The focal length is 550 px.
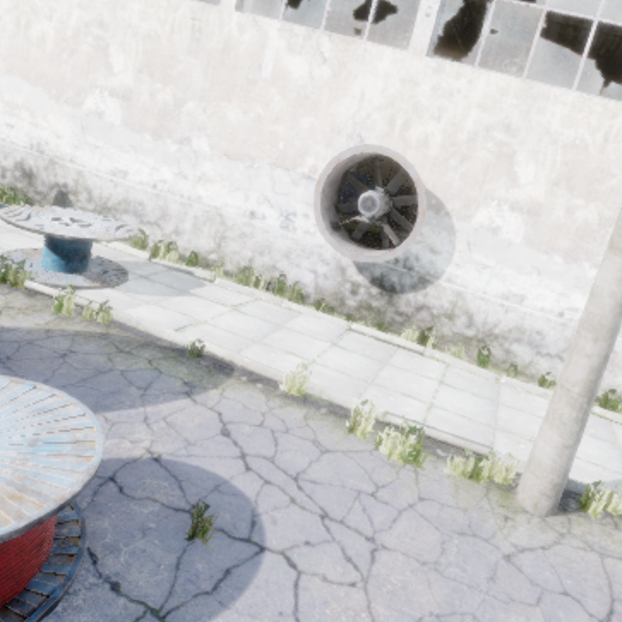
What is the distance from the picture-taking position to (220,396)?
24.0ft

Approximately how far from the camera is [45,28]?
12.7 m

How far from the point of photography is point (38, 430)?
445 centimetres

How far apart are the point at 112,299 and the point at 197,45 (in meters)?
5.68

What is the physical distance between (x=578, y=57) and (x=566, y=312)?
62.8 ft

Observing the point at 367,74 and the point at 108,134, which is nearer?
the point at 367,74

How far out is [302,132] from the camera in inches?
434

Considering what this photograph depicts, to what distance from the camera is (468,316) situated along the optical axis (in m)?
10.5

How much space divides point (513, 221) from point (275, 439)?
6.16 meters

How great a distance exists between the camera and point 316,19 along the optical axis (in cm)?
2533

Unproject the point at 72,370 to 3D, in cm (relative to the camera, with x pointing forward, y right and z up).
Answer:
(719, -280, -68)

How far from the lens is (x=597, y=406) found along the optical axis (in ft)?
30.6

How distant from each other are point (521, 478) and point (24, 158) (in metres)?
12.9

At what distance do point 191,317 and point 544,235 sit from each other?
649cm

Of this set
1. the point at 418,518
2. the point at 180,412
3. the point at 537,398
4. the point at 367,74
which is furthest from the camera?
the point at 367,74

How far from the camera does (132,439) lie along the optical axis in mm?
6118

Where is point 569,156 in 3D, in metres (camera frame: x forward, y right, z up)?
(9.21, 4.72, 2.81)

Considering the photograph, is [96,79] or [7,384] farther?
[96,79]

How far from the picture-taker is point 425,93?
32.6 feet

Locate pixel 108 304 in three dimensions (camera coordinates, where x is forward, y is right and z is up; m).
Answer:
(8.76, -2.95, 0.15)

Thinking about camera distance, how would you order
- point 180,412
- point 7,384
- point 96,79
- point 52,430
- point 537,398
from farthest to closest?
point 96,79, point 537,398, point 180,412, point 7,384, point 52,430

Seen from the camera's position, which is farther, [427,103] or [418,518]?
[427,103]

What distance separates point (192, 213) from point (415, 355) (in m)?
5.80
